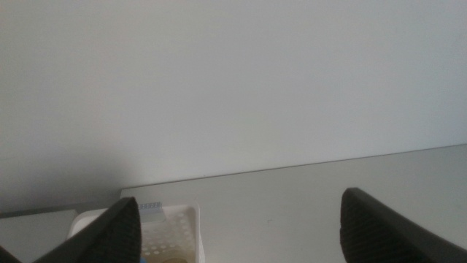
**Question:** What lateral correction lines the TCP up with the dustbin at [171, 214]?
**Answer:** 3.6 inches to the left

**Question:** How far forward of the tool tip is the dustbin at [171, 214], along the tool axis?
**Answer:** approximately 11.9 inches

